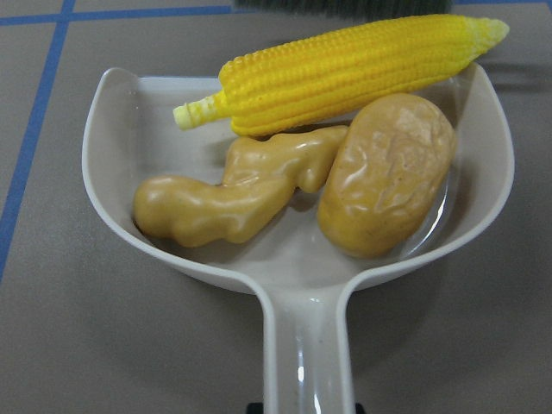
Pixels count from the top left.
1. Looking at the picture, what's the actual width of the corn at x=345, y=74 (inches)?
1.8
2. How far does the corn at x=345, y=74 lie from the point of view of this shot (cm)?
22.0
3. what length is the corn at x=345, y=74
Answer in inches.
8.2
